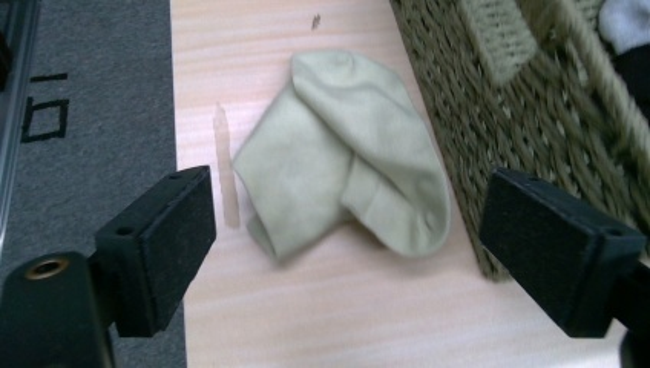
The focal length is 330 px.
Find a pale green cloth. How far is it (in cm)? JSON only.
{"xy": [338, 163], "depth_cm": 21.5}
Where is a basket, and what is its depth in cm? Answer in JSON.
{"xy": [534, 111], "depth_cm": 14.5}
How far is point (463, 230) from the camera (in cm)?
21.3
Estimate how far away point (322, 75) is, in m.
0.224
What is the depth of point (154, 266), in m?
0.069
